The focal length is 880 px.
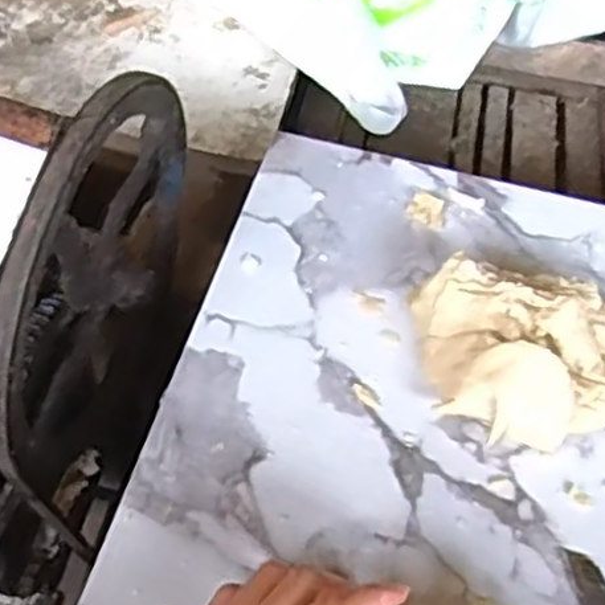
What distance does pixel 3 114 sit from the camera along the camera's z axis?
0.500 metres

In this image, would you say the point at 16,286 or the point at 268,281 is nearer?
the point at 16,286

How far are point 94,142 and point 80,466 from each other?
34.4cm

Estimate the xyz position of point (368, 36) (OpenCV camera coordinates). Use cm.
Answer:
(7.9, -31.6, 102.1)

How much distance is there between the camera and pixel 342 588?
40.4 cm

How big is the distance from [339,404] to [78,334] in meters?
0.173

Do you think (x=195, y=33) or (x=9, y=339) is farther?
(x=195, y=33)

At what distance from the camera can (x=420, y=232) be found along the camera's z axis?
1.973 feet

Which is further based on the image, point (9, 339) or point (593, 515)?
point (593, 515)

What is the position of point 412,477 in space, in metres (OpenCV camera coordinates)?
(0.061, 0.097, 0.497)

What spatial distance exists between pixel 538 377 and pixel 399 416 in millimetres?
88

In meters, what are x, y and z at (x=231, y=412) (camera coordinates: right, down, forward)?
(-0.041, 0.063, 0.514)

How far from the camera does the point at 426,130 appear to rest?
1.208 meters

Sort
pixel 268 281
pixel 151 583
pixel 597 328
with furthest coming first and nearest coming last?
pixel 268 281 → pixel 597 328 → pixel 151 583

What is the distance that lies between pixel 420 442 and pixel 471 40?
0.615 meters

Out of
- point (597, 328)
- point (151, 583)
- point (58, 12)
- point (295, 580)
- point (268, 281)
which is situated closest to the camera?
point (295, 580)

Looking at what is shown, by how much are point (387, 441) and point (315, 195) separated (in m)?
0.194

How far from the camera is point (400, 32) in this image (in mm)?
1010

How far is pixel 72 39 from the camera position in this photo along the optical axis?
3.321ft

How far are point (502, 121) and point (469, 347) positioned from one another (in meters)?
0.810

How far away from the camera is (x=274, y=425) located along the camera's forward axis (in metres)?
0.509

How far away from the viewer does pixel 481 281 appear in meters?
0.513

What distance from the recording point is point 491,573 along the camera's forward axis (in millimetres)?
470
